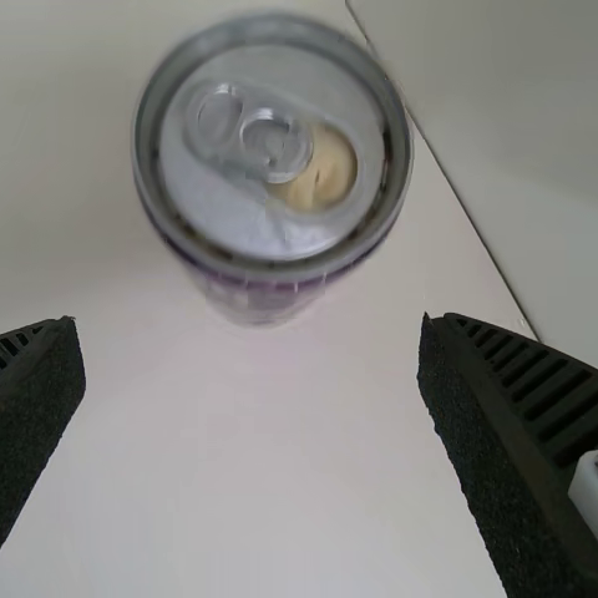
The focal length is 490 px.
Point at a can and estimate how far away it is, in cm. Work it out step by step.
Location: (267, 105)
Edges: (185, 41), (357, 264)
Span in the image = √((357 - 185)² + (264 - 41)²) = 282 px
Actual span ≈ 14.4 cm
Distance = focal length × actual span / span in the image = 490 × 14.4 / 282 = 25.0 cm
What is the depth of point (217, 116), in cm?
24.7
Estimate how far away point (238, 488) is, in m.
0.229
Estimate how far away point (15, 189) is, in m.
0.236
